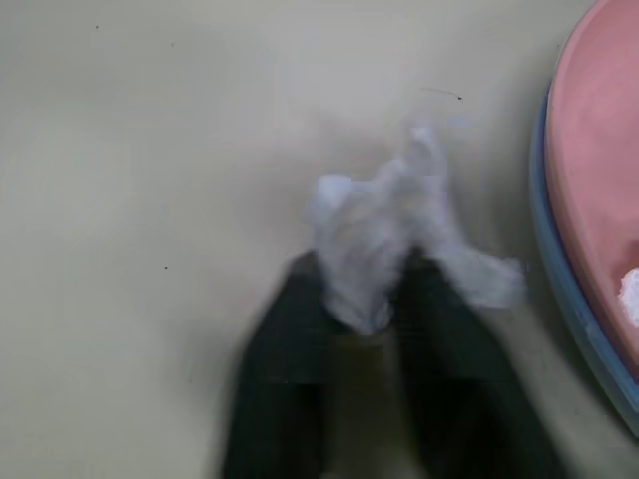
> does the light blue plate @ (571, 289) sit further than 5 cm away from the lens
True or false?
True
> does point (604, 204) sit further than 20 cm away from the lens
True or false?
False
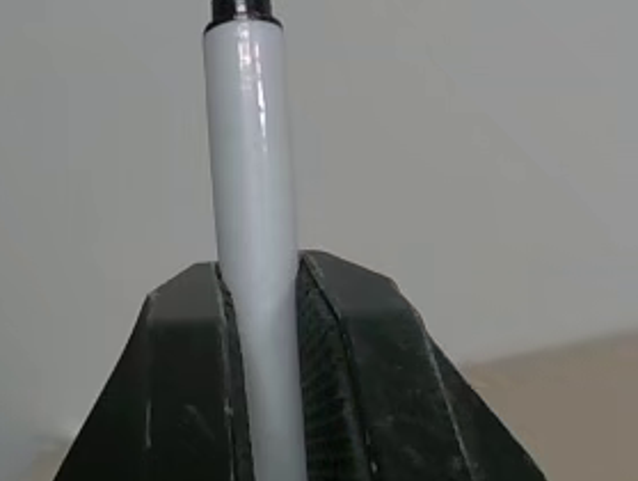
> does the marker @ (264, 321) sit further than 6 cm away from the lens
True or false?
True
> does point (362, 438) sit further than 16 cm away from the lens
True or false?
False
